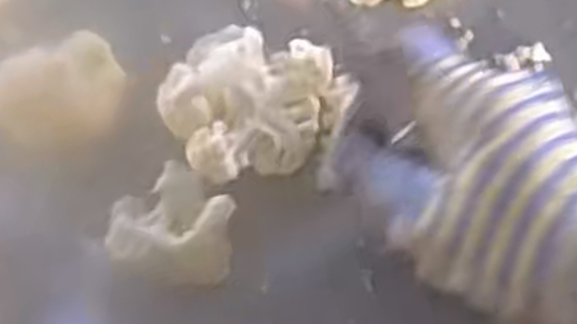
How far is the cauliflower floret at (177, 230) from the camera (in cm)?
39.9
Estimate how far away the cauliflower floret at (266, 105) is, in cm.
41.5
